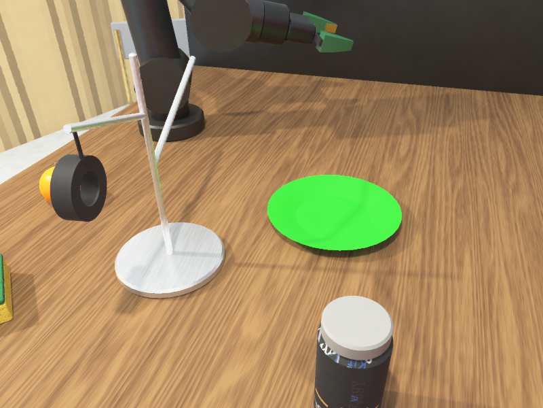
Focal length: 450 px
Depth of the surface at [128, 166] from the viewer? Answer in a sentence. The distance between the camera and the surface at [128, 166] comes out to 0.839 m.
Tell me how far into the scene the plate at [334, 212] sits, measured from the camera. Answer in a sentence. The camera sees the plate at [334, 212] at a depth of 0.694 m.
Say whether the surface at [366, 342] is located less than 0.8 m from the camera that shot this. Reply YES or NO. YES
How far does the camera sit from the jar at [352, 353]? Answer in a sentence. The camera sees the jar at [352, 353] at a depth of 0.334 m.
